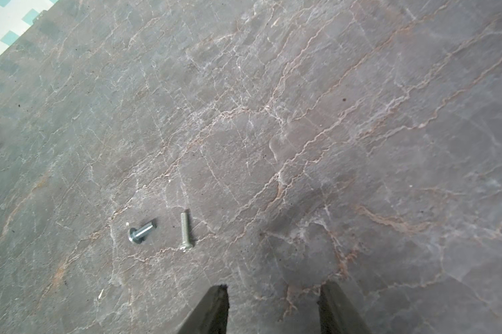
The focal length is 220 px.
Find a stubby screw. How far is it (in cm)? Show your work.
Position in the image: (187, 244)
Opposite edges: (181, 213), (186, 248)
Span in the image = sqrt((186 - 181)^2 + (248 - 213)^2) = 35 px
True span ≈ 2.2 cm
Depth = focal length * true span / span in the image = 220 * 2.2 / 35 = 13.8 cm
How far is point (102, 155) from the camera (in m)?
0.199
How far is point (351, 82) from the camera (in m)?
0.130
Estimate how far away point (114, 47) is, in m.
0.239
